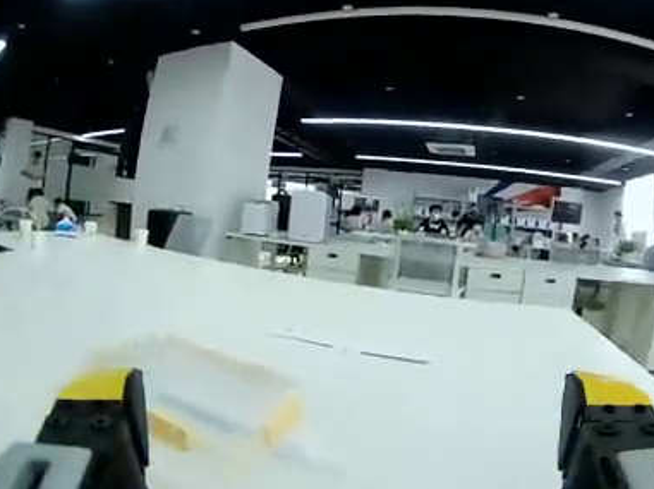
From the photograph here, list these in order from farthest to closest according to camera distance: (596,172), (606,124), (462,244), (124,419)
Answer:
(596,172), (606,124), (462,244), (124,419)

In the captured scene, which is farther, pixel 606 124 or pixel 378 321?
pixel 606 124

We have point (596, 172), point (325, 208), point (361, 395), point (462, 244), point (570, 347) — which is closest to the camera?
point (361, 395)

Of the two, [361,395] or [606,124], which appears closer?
[361,395]

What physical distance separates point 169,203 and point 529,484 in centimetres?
352.2

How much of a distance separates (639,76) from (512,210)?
3110mm

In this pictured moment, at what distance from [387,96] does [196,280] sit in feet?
13.40

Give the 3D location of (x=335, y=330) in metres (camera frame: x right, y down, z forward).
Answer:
(0.017, 0.179, 0.742)

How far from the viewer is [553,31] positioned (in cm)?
224.7

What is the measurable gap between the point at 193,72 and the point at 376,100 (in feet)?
8.09

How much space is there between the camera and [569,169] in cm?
492.3

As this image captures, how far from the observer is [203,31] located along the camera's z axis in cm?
305.7

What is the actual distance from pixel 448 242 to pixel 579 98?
112.64 inches

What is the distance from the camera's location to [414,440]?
1.161 feet

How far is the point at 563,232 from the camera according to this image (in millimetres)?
4710

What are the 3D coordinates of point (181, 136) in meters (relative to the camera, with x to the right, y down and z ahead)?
(-1.440, -1.030, 3.230)

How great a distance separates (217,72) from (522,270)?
3152 mm

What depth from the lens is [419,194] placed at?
5407mm

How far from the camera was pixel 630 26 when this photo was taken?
173.8 cm

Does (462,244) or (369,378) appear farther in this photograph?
(462,244)

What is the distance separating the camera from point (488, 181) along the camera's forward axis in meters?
5.33

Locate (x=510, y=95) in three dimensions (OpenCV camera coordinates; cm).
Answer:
(216.1, -175.3, 362.9)

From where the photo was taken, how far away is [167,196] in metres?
3.28
